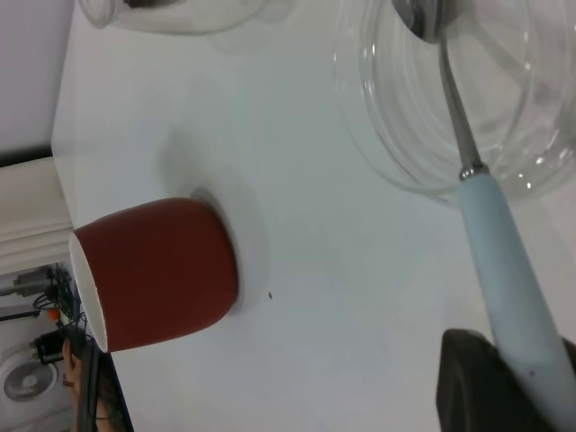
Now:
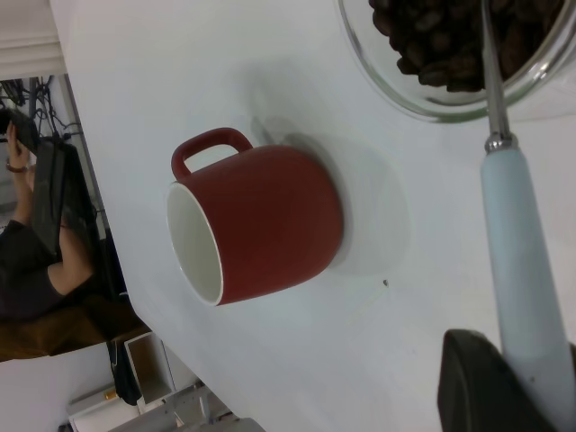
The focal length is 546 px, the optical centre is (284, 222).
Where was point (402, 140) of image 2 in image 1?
[240, 144]
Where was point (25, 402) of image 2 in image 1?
out of view
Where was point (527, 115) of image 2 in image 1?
[286, 64]
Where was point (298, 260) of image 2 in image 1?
[184, 287]
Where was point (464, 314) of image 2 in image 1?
[317, 285]
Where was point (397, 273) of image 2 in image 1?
[273, 278]
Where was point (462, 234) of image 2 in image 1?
[291, 202]
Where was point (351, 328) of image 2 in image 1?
[267, 369]
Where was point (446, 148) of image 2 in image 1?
[261, 130]
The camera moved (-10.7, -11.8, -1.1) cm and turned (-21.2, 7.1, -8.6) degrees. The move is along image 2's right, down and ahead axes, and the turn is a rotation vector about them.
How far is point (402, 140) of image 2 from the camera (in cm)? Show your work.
Same point in image 1: (240, 144)
Lens distortion: small
With the camera's turn undone = (240, 144) rotated by (21.2, -7.1, 8.6) degrees = (190, -101)
Disparity in y = -101 - 140 = -241 px
Pixels from centre = -101 - 222 = -323 px
Depth = (focal length * move down - pixels from centre * move ahead) / disparity = (546 * (-11.8) - (-323) * (-1.1)) / (-241) = (-6442.8 - 355.3) / (-241) = -6798.1 / (-241) = 28.2 cm
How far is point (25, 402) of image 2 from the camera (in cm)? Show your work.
Same point in image 1: out of view, so can't triangulate
Estimated depth ≈ 339.6 cm
